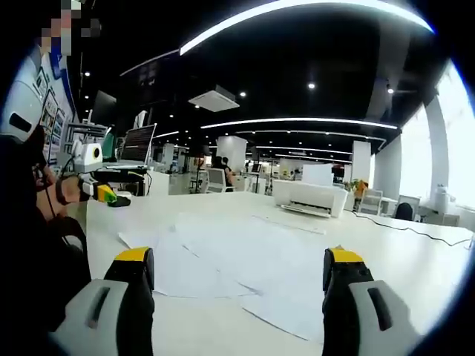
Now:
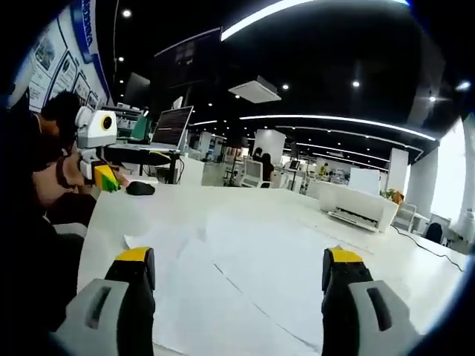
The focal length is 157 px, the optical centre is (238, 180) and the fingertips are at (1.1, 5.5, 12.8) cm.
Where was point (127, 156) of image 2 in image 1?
[109, 176]
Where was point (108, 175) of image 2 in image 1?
[109, 191]
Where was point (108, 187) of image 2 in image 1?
[110, 199]
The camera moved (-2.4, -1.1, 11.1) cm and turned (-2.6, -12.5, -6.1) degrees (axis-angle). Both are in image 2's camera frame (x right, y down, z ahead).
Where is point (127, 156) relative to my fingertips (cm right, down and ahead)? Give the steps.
Same point in image 1: (109, 176)
Lens distortion: too large to triangulate
Estimated depth ≈ 24.0 cm
Right of the camera ≈ -21.0 cm
Down from the camera ≈ -4.6 cm
Offset = (right, down, depth) - fingertips = (-21.0, -4.6, 24.0) - (1.1, 5.5, 12.8) = (-22.1, -10.1, 11.2) cm
Would the fingertips close on that exact spot? no
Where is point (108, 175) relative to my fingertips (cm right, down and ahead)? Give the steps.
Same point in image 1: (109, 191)
Lens distortion: too large to triangulate
Estimated depth ≈ 13.9 cm
Right of the camera ≈ -15.4 cm
Down from the camera ≈ -0.6 cm
Offset = (right, down, depth) - fingertips = (-15.4, -0.6, 13.9) - (1.1, 5.5, 12.8) = (-16.5, -6.1, 1.1) cm
Would the fingertips close on that exact spot? no
